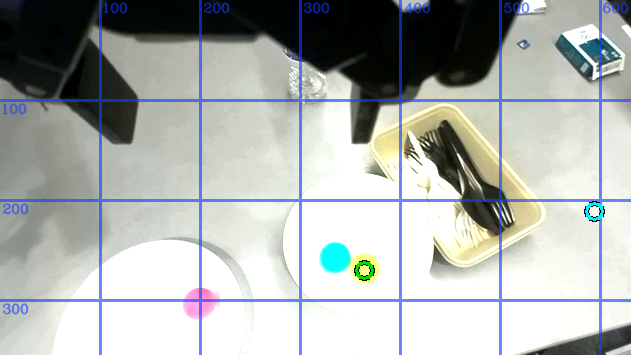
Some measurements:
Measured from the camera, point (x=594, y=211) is twenty-two inches away.
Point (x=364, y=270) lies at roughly nineteen inches from the camera.
